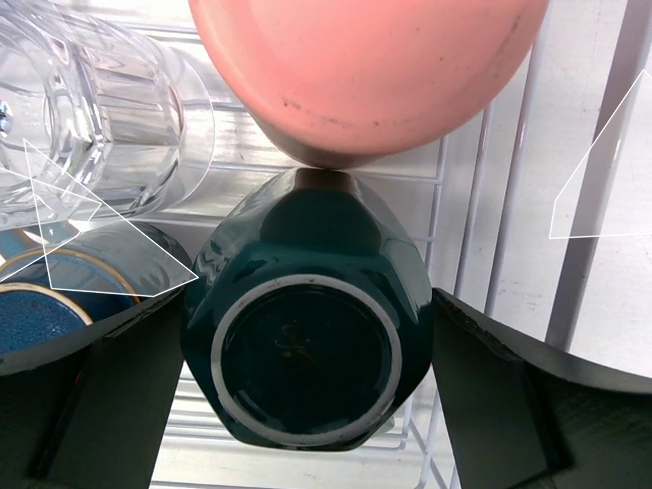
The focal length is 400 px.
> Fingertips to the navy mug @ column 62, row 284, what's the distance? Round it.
0.08 m
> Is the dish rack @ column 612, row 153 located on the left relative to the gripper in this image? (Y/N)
N
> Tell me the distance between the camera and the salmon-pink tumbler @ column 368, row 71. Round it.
0.06 m
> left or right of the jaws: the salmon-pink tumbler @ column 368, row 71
Right
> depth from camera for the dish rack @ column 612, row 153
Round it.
0.10 m
